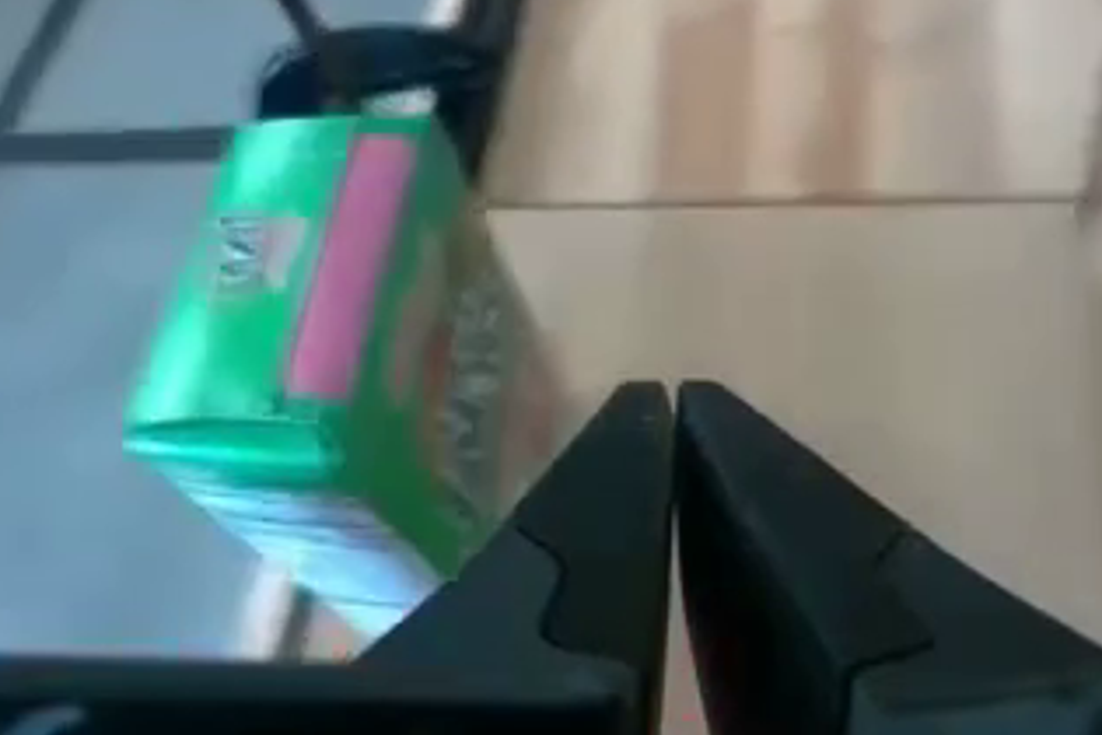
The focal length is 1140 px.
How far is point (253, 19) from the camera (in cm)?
192.5
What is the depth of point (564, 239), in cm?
34.4
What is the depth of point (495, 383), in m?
0.25
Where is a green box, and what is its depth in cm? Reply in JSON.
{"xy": [341, 411], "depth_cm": 18.2}
